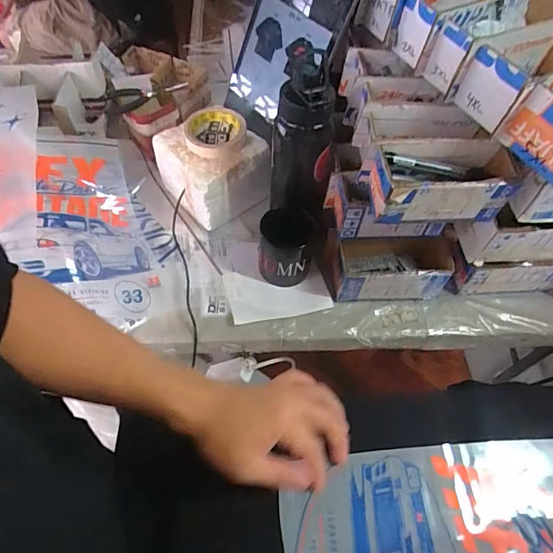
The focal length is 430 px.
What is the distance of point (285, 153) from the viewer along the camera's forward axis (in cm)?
59.5

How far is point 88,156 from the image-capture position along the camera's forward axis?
710 millimetres

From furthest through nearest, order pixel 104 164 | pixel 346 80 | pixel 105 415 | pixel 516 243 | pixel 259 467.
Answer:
pixel 104 164
pixel 346 80
pixel 516 243
pixel 105 415
pixel 259 467

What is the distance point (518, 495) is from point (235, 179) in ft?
1.751

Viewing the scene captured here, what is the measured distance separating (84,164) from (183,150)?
17.9cm

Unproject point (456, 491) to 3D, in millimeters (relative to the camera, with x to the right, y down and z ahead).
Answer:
(166, 199, 392)

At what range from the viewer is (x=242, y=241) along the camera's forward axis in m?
0.712

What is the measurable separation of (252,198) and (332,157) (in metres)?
0.186

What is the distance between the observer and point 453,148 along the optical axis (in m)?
0.516

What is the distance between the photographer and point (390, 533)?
0.373m

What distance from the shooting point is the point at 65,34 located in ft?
4.772

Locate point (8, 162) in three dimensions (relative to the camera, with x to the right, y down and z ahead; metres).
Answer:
(-0.377, -0.160, 0.599)

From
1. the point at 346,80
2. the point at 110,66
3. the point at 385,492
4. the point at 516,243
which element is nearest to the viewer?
the point at 385,492

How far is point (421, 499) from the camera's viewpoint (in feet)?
1.272

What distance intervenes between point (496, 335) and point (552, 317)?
101 mm

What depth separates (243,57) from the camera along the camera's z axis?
0.708 metres

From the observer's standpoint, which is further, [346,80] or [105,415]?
[346,80]

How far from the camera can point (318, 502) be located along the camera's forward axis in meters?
0.380

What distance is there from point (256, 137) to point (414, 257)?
317 mm

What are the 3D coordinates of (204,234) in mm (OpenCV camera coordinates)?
(-121, -70, 715)

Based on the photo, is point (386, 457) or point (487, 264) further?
point (487, 264)

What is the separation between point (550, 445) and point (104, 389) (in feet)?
1.393
